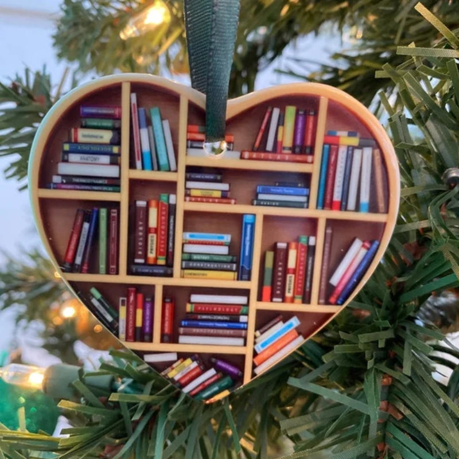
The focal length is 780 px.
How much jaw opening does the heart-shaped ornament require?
7.4 centimetres
